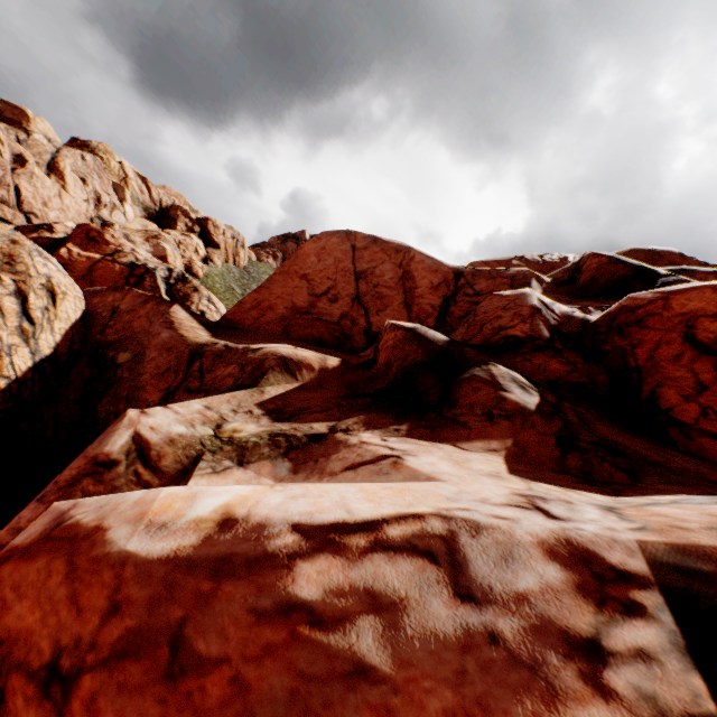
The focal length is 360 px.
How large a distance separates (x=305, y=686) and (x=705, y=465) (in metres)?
10.1

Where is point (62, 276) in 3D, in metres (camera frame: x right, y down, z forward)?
(-14.67, -4.08, 17.75)

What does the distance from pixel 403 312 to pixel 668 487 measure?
1772cm

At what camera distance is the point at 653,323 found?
11.3 meters

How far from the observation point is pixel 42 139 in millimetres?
27984

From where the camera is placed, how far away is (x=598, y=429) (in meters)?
9.88

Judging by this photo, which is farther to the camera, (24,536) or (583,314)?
(583,314)

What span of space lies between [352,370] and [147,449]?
28.6ft

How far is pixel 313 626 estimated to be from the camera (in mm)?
2646

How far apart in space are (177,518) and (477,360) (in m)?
11.2

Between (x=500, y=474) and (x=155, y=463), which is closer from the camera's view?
(x=500, y=474)

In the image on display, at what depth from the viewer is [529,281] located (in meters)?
20.2

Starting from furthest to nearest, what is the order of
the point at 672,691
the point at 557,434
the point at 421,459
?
the point at 557,434, the point at 421,459, the point at 672,691

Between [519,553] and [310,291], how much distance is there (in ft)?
77.3

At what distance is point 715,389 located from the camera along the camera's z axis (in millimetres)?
10430

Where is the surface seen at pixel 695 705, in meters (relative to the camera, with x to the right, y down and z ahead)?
(2.41, 2.48, 2.57)

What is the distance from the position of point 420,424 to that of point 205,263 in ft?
154

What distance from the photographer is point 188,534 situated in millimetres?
3215

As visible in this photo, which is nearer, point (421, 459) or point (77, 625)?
point (77, 625)

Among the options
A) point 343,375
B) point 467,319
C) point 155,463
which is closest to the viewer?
point 155,463

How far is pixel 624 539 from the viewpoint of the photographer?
12.5 feet

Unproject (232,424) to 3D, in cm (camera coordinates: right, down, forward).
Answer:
(-349, 182, 994)

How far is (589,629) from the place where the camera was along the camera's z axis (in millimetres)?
2930
